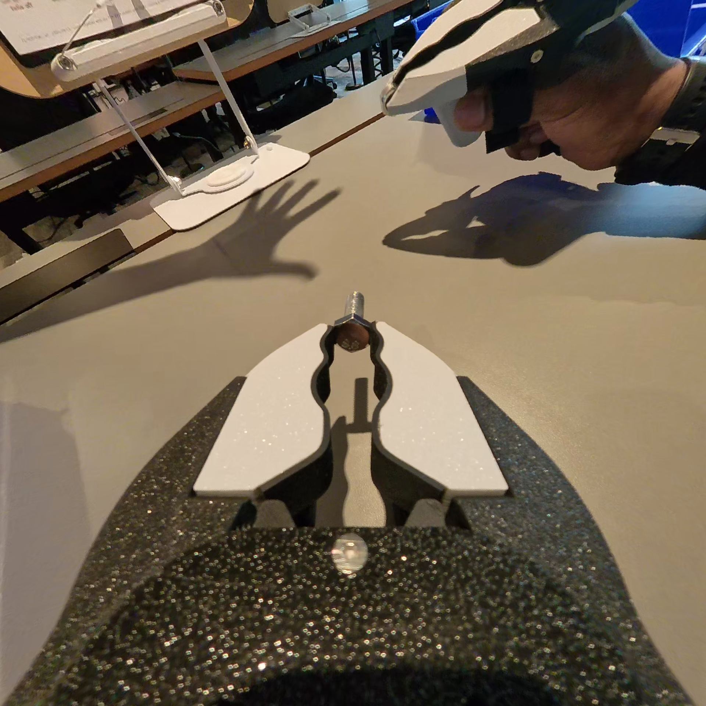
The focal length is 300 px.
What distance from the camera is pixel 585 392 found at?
0.168 metres

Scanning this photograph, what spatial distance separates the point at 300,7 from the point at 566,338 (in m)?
2.141

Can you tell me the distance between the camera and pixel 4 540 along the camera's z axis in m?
0.186

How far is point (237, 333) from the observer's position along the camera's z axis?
0.255 metres

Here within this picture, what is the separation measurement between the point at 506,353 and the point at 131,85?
172.13 inches

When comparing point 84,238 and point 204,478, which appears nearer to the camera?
point 204,478

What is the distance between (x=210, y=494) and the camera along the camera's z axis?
6.2cm

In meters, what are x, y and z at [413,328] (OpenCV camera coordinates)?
(0.045, -0.018, 0.220)

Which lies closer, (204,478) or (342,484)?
(204,478)

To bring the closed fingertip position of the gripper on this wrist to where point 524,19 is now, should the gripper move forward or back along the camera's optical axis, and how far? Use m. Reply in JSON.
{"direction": "forward", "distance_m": 0.022}

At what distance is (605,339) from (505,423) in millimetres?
158

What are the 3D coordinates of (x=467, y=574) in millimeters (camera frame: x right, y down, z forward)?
(18, 36, 48)

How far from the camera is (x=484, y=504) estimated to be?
0.062 m

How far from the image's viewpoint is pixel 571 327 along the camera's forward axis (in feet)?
0.637

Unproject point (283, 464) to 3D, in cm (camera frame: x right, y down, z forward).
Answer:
(-1.6, 2.6, 6.8)

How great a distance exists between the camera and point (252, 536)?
0.052 m

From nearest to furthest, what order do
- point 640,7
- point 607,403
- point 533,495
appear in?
point 533,495 → point 607,403 → point 640,7

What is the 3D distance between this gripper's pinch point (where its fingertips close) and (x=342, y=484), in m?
0.086

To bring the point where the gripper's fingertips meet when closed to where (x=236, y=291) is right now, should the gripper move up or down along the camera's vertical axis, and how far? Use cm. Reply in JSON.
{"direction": "up", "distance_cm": 5.1}

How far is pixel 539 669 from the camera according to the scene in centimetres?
3.9

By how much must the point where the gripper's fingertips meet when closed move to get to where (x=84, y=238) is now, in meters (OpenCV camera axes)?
(-0.397, -0.160, 0.294)

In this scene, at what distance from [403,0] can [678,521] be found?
2402mm

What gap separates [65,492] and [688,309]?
418 mm

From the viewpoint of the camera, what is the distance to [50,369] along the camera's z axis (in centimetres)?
27.6

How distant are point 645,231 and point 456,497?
11.48 inches

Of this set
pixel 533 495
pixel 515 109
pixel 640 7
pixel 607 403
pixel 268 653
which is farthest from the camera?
pixel 640 7

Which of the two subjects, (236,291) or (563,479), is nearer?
(563,479)
